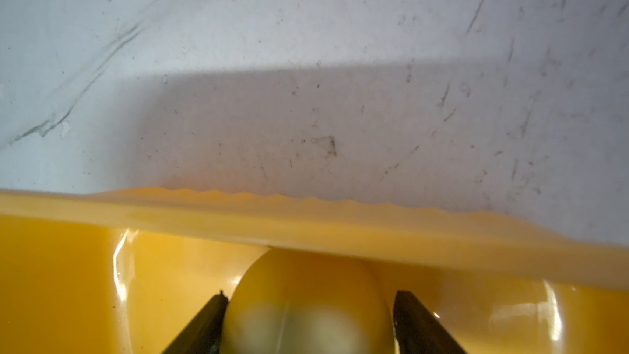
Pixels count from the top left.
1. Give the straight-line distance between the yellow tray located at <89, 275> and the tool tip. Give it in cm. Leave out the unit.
12.7
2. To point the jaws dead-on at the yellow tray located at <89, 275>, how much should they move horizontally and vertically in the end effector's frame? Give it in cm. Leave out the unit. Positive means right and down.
(-12.1, 2.2)
